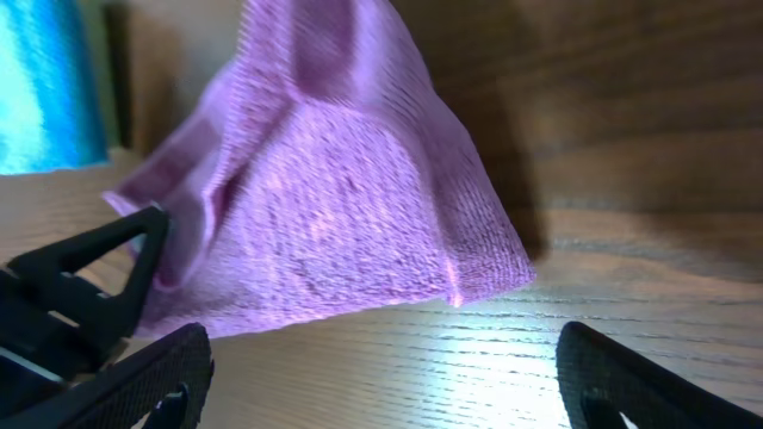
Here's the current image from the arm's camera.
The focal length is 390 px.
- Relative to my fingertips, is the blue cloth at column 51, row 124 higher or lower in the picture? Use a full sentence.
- The blue cloth at column 51, row 124 is higher in the picture.
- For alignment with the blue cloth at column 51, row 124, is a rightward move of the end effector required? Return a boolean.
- False
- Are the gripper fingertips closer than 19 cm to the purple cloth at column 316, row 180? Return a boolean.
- True
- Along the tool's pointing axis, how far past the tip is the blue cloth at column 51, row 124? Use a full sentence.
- The remaining forward travel before the fingers are even with the blue cloth at column 51, row 124 is 0.202 m.
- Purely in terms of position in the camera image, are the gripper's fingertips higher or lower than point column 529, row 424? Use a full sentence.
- The gripper's fingertips are higher in the camera image.
